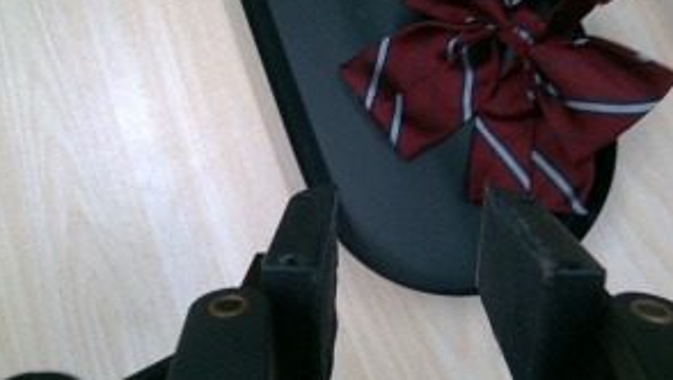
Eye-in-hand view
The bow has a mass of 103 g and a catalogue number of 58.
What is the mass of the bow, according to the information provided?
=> The mass of the bow is 103 g.
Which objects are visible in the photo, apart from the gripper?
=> A black tray and a dark red striped bow.
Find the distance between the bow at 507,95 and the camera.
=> Close to 24.7 cm.
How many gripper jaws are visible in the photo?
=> Two.
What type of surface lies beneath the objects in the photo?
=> The objects are on a pale surface with a wood-grain pattern.
